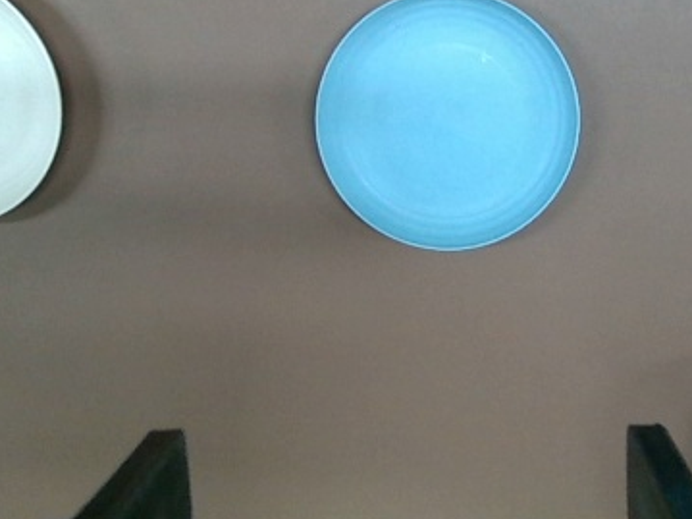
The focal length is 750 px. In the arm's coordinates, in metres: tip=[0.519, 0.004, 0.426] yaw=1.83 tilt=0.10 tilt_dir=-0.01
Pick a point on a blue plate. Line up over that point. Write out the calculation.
Blue plate: pixel (448, 99)
Where the gripper would land: (454, 127)
Gap right in the image: about -0.005 m
Gap up in the image: about 0.021 m
Image right, in the arm's axes = (cos(yaw), sin(yaw)) = (cos(1.83), sin(1.83)) = (-0.256, 0.967)
Image up, in the arm's axes = (-sin(yaw), cos(yaw)) = (-0.967, -0.256)
Move = gap right * image right + gap up * image up = -0.005 * (-0.256, 0.967) + 0.021 * (-0.967, -0.256) = (-0.019, -0.010) m
New position = tip + move = (0.519, 0.004) + (-0.019, -0.010) = (0.500, -0.006) m
Distance to move = sqrt((-0.019)^2 + (-0.010)^2) = 0.021 m
Lined up to begin with (within 0.02 m)? 0.021 >= 0.02, so no
